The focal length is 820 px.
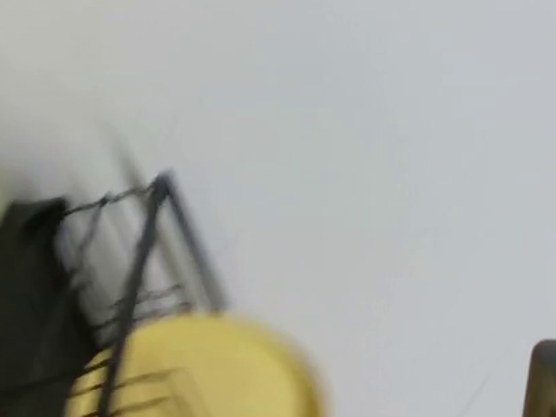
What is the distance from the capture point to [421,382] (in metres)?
0.78

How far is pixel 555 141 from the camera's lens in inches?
26.39

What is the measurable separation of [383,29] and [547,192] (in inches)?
7.67

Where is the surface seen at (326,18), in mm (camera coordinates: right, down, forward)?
(38, -150, 647)

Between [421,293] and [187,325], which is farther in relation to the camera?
[421,293]

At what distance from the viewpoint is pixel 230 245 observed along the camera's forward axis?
721 millimetres

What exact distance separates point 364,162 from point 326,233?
73mm

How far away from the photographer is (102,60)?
0.66 metres

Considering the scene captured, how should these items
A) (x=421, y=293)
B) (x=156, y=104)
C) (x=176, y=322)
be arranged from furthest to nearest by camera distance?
(x=421, y=293) → (x=156, y=104) → (x=176, y=322)

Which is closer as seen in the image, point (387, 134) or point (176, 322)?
point (176, 322)

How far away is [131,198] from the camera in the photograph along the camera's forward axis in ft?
2.29

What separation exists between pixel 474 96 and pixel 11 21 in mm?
369

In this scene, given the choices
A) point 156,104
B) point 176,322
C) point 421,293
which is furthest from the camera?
point 421,293

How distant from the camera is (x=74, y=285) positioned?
726 mm

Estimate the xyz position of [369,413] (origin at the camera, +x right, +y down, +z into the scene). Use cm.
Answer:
(8.8, 19.6, 79.0)

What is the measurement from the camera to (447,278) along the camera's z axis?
731 mm

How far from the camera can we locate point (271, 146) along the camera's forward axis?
689 mm

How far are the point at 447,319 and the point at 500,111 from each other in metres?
0.20

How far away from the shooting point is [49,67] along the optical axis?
657mm

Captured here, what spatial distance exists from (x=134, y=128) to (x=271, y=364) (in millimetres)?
223

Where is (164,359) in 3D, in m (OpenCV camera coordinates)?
(-0.086, 0.114, 0.622)

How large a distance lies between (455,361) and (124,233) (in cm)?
32.4

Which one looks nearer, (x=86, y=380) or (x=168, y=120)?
(x=86, y=380)
